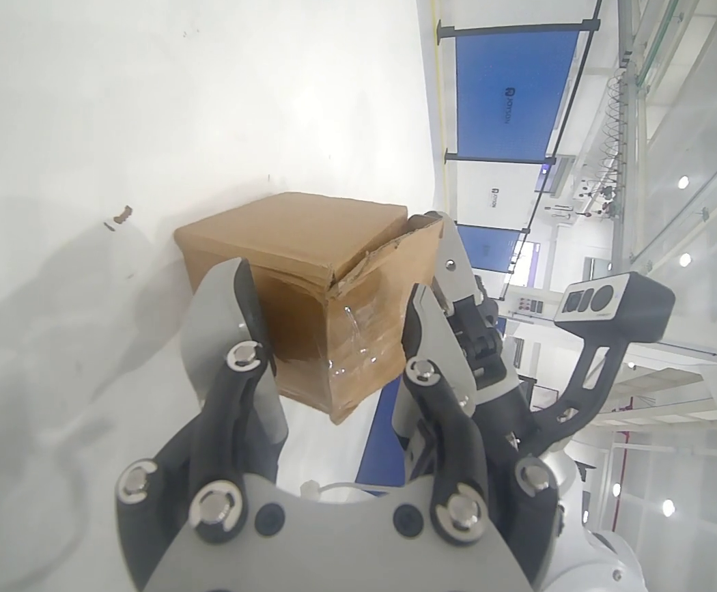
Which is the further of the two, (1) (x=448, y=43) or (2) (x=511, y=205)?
(2) (x=511, y=205)

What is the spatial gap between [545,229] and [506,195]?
360.8 centimetres

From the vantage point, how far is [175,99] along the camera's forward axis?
5.01 inches

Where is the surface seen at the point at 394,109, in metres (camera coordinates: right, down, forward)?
(0.041, -0.212, 0.369)

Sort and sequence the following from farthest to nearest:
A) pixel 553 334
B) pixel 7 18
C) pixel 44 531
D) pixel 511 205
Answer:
pixel 553 334, pixel 511 205, pixel 44 531, pixel 7 18

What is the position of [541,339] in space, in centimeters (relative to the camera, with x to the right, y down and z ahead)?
(377.0, 88.8, 685.3)

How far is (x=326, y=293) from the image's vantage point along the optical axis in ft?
0.35

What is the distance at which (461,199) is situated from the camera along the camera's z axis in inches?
176.30

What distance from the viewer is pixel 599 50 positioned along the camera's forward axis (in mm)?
5707

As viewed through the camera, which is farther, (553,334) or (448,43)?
(553,334)

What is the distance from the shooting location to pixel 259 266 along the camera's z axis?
11.3 centimetres

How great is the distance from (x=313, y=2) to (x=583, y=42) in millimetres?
3247

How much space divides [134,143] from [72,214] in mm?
35

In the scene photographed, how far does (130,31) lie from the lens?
105 mm

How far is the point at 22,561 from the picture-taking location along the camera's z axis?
103mm

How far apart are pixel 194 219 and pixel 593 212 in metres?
8.32

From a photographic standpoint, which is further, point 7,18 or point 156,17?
point 156,17

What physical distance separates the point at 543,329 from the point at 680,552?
419.3 cm

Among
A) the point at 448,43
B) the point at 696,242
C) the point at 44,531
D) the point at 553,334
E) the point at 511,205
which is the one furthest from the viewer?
the point at 553,334

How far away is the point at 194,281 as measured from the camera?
0.497 ft

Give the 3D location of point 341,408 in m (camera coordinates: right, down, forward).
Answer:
(-0.008, 0.049, 0.141)

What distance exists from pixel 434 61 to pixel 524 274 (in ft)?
17.16

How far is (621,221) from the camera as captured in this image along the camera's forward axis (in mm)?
5989
